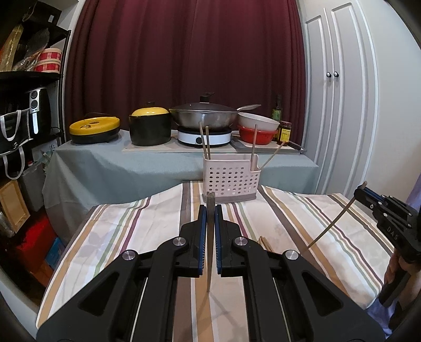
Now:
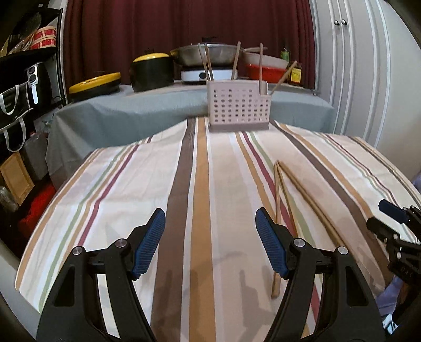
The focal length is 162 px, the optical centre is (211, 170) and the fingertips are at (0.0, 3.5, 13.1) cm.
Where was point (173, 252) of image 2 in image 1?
[183, 309]
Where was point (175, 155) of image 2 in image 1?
[176, 228]
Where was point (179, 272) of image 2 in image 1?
[189, 324]
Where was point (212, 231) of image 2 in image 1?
[210, 294]
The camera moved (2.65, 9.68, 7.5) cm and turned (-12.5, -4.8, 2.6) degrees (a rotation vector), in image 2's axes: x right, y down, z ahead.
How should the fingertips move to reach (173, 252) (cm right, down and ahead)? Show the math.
Match in image 1: (183, 309)
Lens distortion: too large to triangulate
Depth by eye ≈ 16.8 cm
Right of the camera ≈ -4.4 cm
Down from the camera ≈ 9.6 cm
From the fingertips = (right, down, depth) − fingertips = (-4.4, 9.6, 16.8) − (0.0, 3.5, 13.1) = (-4.4, 6.1, 3.7) cm
Is that point where the fingertips would close? no
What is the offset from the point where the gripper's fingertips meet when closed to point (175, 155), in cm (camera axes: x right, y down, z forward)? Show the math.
Match in image 1: (176, 228)
Lens distortion: too large to triangulate
Depth by eye ≈ 35.6 cm
Right of the camera = (x − centre x) × depth ÷ focal length = (175 − 211) × 35.6 ÷ 162 = -7.9 cm
Down from the camera = (y − centre y) × depth ÷ focal length = (155 − 170) × 35.6 ÷ 162 = -3.3 cm
From the fingertips = (right, down, depth) − fingertips = (-7.9, -3.3, 35.6) − (0.0, 3.5, 13.1) = (-7.9, -6.8, 22.5) cm
Is that point where the fingertips would close? no
